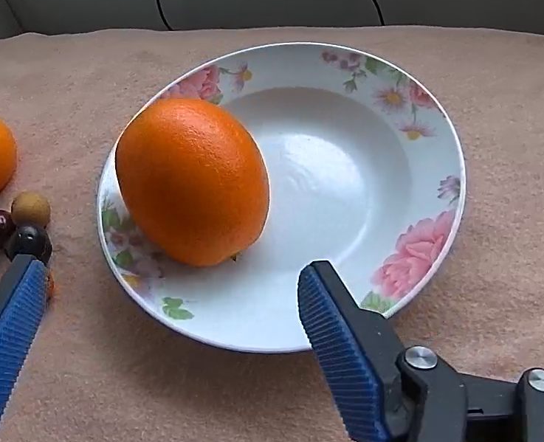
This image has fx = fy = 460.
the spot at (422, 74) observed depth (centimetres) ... 27.6
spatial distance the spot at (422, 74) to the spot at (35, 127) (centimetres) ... 27.9
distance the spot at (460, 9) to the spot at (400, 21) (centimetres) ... 6.9
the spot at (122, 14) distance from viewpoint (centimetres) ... 49.6
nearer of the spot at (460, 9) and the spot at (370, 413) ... spot at (370, 413)
